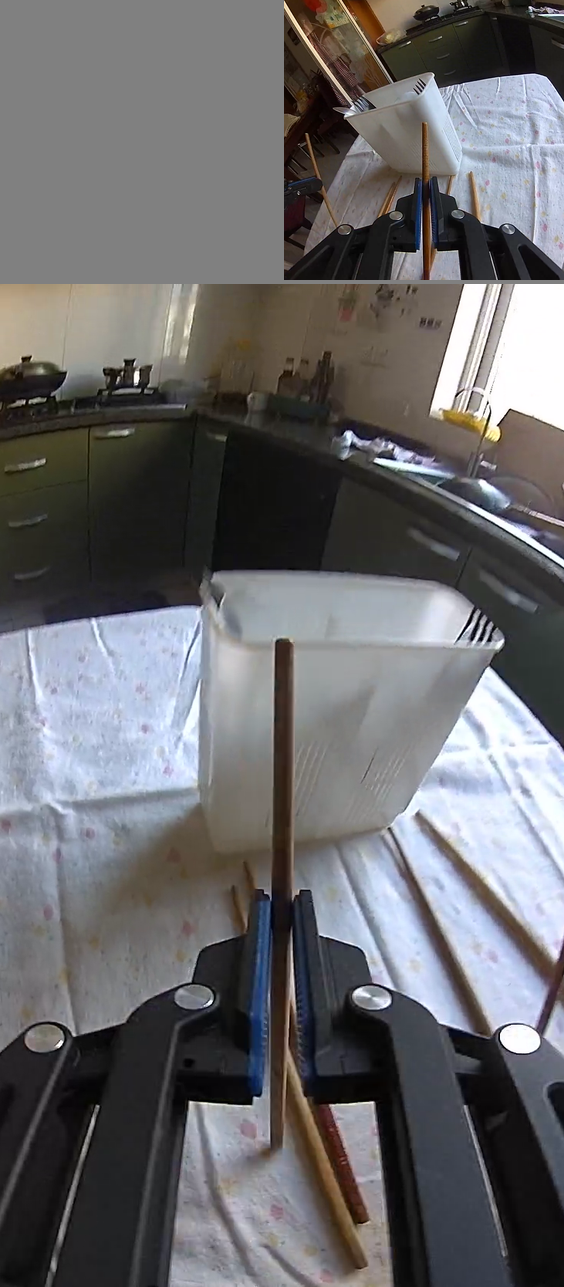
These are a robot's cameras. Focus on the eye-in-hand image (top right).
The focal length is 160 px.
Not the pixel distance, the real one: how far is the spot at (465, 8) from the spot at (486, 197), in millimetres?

~2028 millimeters

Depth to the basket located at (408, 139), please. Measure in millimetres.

~218 millimeters

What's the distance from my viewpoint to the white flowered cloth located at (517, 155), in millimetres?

~232 millimeters

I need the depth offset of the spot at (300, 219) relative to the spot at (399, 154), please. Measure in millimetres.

~607 millimeters

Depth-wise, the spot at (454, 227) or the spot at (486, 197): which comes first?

The spot at (454, 227)

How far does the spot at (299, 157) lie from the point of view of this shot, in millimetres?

~2664 millimeters

